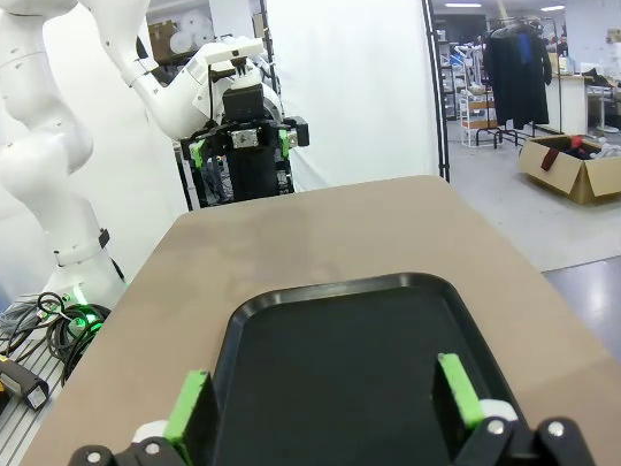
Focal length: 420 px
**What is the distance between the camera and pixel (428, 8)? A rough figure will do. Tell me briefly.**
Roughly 210 cm.

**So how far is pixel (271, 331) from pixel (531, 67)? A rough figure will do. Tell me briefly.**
Around 414 cm.

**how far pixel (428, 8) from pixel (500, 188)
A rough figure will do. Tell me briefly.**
approx 173 cm

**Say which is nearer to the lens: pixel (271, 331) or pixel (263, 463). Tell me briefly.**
Pixel (263, 463) is in front.

